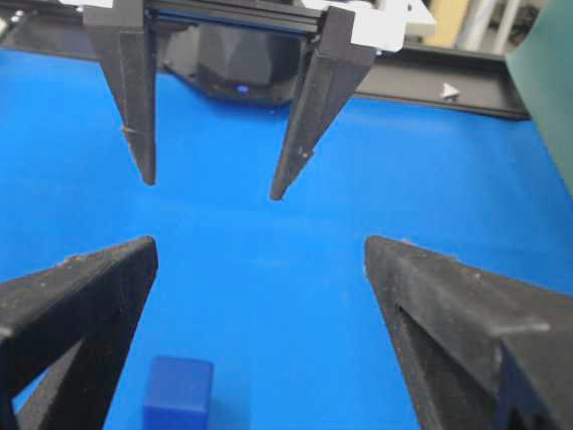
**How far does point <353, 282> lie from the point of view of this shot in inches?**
21.9

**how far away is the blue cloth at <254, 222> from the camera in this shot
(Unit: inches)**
23.5

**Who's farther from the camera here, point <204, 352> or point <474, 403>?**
point <204, 352>

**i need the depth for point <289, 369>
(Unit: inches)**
18.7

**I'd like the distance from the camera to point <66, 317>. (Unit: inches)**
4.1

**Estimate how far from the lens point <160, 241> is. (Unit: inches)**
21.9

